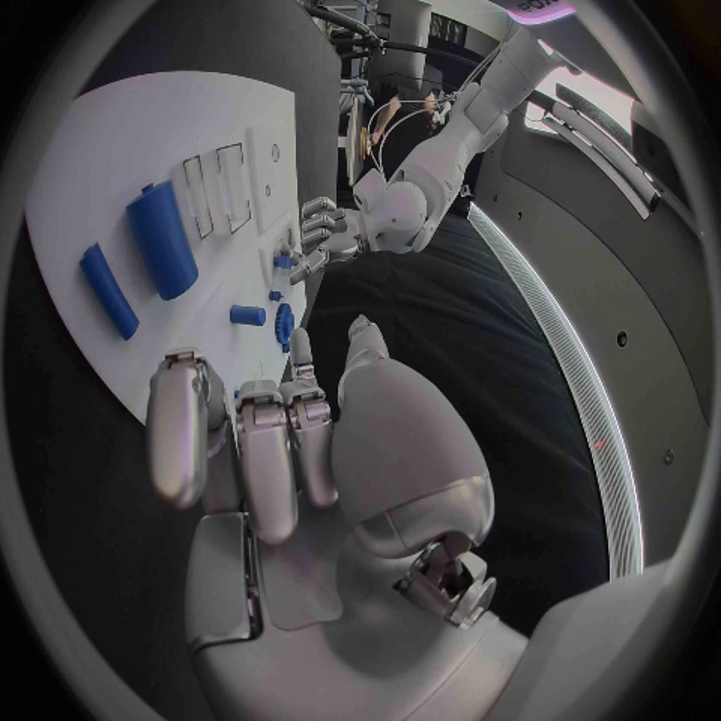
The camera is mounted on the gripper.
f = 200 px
In terms of distance to the camera, between pixel column 317, row 344 and pixel column 469, row 271 the larger belongs to pixel column 469, row 271.
Comparing how far pixel column 224, row 165 and pixel column 464, row 293 are from the camera, the farther is pixel column 464, row 293.
Measured in 3D, the distance from pixel column 439, row 290 to pixel column 308, row 230 is 110.2 centimeters.
Along the camera's viewing axis, pixel column 262, row 287 is 24.8 centimeters out.
Seen from the camera, pixel column 308, row 230 lies at a depth of 29.6 centimeters.
Pixel column 439, row 290 sits 119.5 centimeters from the camera.
Measured in 3D, the distance from pixel column 464, row 293 to pixel column 469, row 271 is 35.6 centimeters.
